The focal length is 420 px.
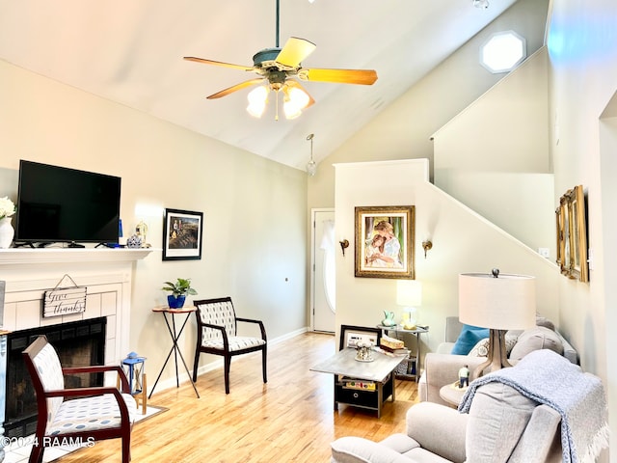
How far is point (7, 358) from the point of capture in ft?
10.0

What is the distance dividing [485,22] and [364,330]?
16.1ft

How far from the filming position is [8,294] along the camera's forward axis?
9.92 ft

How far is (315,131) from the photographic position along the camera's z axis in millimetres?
6441

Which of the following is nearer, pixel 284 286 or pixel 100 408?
pixel 100 408

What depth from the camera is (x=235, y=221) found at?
5.65m

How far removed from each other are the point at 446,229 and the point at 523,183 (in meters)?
1.32

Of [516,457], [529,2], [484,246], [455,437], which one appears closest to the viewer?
[516,457]

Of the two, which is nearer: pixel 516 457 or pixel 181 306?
pixel 516 457

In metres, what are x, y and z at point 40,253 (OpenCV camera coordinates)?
(-2.00, 0.16, 3.12)

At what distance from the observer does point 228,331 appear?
5.02 m

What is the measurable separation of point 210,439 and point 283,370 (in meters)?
1.94

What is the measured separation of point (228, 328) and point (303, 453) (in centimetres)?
225

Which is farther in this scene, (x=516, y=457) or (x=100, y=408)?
(x=100, y=408)

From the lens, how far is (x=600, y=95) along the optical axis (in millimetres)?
2037

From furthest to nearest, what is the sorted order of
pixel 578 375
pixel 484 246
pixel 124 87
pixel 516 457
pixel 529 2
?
pixel 529 2, pixel 484 246, pixel 124 87, pixel 578 375, pixel 516 457

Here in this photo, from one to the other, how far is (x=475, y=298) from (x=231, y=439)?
2.16 meters

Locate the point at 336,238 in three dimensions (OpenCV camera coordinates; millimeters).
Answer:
(377, 96, 5527)

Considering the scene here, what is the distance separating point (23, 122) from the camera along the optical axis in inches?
126

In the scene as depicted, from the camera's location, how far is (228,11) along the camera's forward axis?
362 centimetres

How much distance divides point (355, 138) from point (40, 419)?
601 cm

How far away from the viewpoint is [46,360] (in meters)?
2.56

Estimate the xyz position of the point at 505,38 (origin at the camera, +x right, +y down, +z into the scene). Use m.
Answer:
(2.94, -2.88, 6.22)
